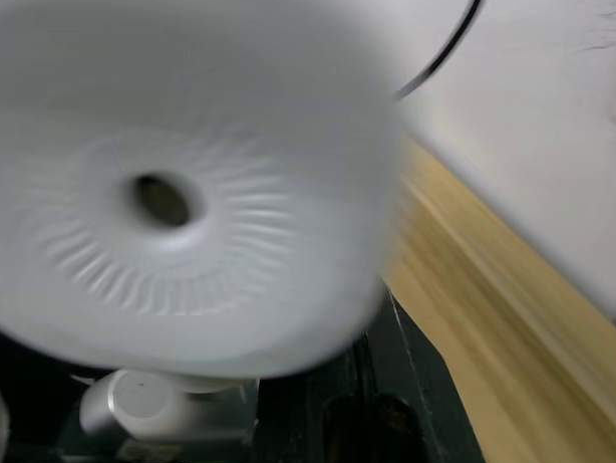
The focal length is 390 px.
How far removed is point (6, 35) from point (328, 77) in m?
0.062

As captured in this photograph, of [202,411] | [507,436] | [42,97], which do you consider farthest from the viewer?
[202,411]

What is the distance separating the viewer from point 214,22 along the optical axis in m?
0.074

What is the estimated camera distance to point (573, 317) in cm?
31.5

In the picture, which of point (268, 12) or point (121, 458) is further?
point (121, 458)

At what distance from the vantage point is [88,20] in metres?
0.071

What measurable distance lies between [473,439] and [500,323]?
29.5 centimetres

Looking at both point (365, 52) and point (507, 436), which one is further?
point (507, 436)

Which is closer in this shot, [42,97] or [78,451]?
[42,97]

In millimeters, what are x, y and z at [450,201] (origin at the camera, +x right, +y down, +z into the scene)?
(164, -34, 446)

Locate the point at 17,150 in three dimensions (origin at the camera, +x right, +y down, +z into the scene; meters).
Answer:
(-0.054, -0.015, 0.071)

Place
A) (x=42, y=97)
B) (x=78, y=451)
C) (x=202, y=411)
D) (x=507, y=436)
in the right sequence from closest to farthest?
(x=42, y=97)
(x=507, y=436)
(x=78, y=451)
(x=202, y=411)

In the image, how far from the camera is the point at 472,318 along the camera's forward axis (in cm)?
33.5

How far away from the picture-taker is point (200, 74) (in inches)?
3.12

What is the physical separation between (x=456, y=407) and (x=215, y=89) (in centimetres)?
7.6

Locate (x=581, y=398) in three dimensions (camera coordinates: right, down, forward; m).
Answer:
(0.194, 0.118, 0.273)

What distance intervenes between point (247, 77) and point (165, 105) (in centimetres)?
1.9

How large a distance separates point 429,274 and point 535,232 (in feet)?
0.369

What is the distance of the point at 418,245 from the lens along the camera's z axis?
41.0 cm

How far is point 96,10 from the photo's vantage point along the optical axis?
70 mm

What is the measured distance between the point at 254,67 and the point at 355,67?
0.021 metres

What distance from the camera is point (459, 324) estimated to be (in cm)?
33.4

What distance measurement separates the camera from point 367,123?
0.283 feet
